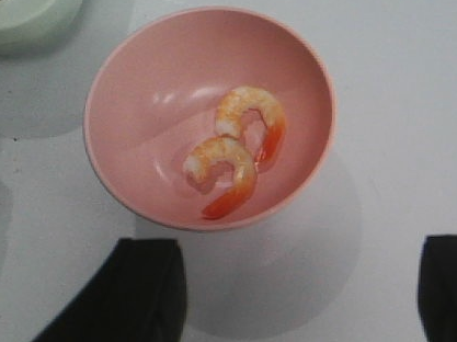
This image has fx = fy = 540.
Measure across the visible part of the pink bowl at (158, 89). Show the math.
Real span ≈ 13.2 cm
Edges: (84, 118), (333, 118)
Span in the image = 333 − 84 = 249 px
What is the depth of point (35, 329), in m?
0.300
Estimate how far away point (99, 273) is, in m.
0.106
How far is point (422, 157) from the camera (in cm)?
34.5
